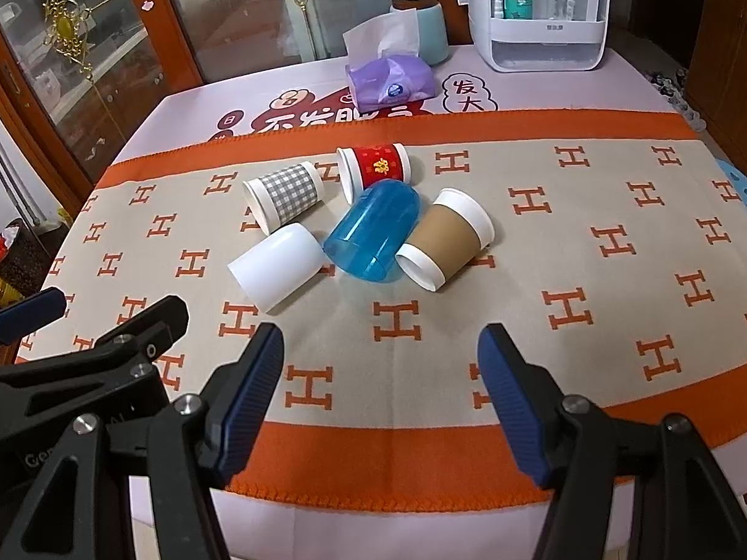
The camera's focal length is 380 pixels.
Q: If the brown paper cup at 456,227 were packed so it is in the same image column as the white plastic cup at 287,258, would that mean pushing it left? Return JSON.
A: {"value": "yes"}
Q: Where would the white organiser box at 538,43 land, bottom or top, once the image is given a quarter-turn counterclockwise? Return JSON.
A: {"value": "top"}
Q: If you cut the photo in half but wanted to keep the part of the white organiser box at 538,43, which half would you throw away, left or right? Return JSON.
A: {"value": "left"}
